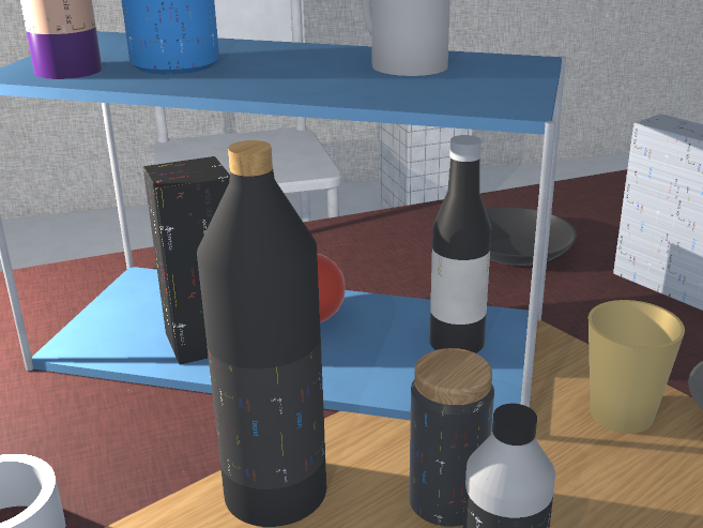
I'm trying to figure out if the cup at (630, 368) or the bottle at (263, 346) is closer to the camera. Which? The bottle.
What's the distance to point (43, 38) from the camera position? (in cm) About 77.1cm.
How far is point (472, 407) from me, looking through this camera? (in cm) About 64.1cm.
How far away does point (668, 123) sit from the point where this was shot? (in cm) About 99.2cm.
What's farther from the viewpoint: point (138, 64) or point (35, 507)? Point (138, 64).
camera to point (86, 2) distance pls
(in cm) About 77.6cm.
